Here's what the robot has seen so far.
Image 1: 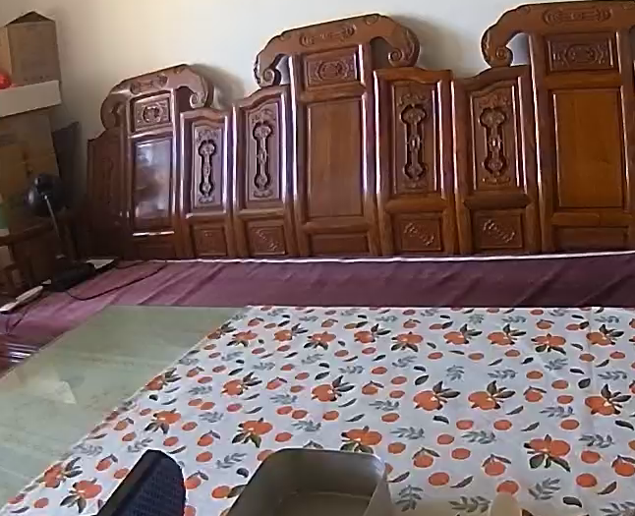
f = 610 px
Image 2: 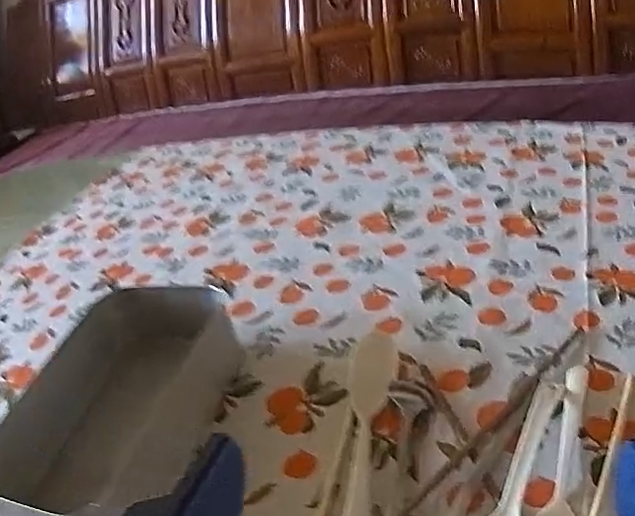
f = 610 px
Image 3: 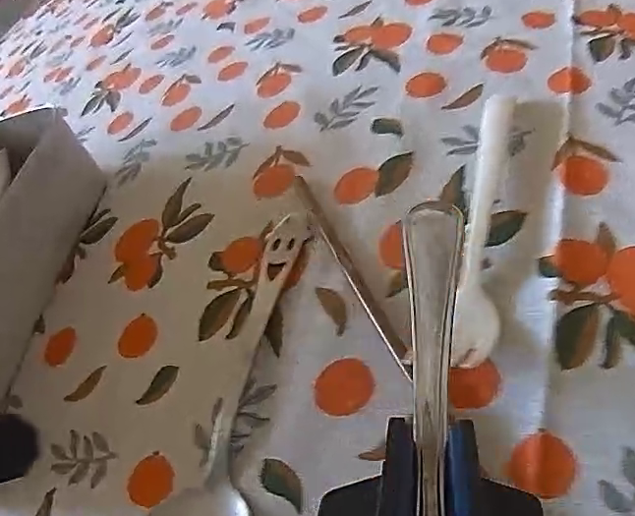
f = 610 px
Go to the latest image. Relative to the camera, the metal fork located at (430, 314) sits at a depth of fourteen centimetres.
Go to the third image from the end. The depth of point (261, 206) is one hundred eighty-six centimetres.
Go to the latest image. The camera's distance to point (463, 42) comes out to thirty centimetres.
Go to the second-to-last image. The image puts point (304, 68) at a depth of one hundred fifty-one centimetres.
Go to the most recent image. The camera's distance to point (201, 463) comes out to twenty centimetres.
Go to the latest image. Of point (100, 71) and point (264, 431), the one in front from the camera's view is point (264, 431).
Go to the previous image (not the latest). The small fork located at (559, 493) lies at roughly twenty-eight centimetres from the camera.
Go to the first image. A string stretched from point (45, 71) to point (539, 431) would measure two hundred twenty-nine centimetres.
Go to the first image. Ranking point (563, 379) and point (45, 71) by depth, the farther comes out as point (45, 71).
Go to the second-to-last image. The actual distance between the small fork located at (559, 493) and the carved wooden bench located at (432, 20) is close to one hundred twenty-seven centimetres.
